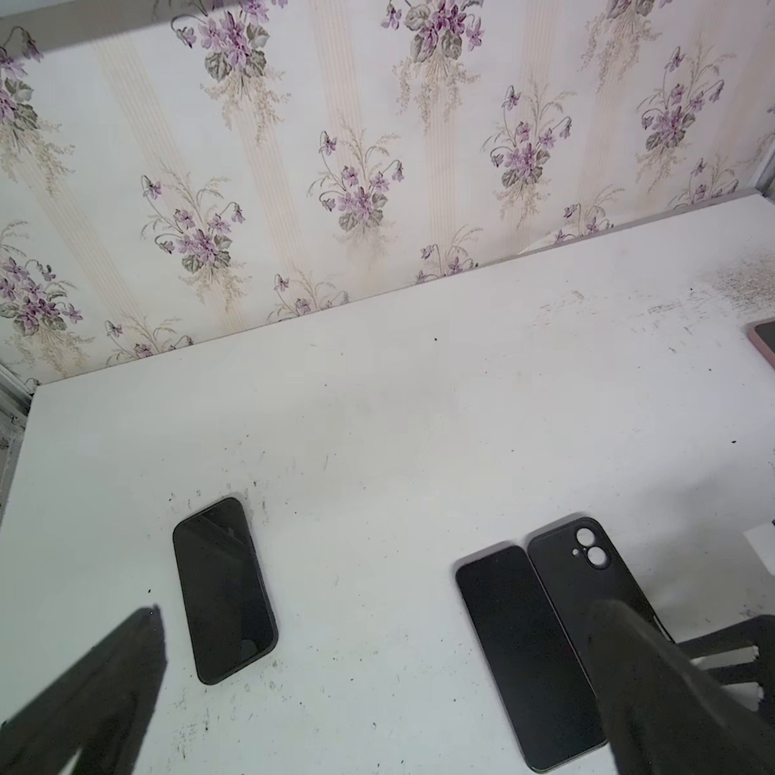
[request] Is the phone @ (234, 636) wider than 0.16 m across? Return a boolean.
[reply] False
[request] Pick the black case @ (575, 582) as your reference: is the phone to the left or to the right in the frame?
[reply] Left
